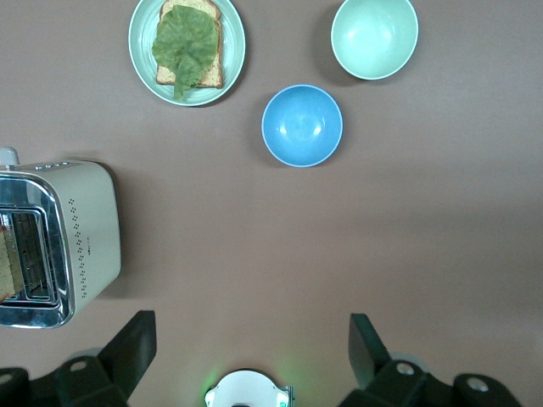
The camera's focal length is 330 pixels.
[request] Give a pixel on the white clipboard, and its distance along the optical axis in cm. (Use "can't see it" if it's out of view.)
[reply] can't see it
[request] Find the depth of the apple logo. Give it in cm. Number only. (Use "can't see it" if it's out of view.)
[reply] can't see it
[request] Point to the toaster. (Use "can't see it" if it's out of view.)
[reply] x=84, y=246
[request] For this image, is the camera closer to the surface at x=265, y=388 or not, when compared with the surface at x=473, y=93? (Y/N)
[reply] N
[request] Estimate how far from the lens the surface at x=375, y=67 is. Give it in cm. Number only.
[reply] 55.5
